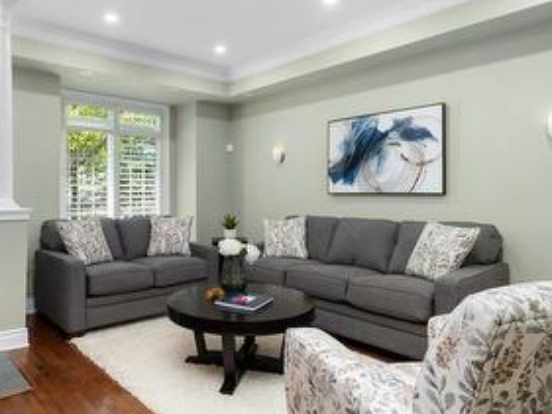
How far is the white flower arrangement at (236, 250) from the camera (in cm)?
312.3
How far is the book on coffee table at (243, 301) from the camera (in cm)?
289.1
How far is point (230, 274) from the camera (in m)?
3.168
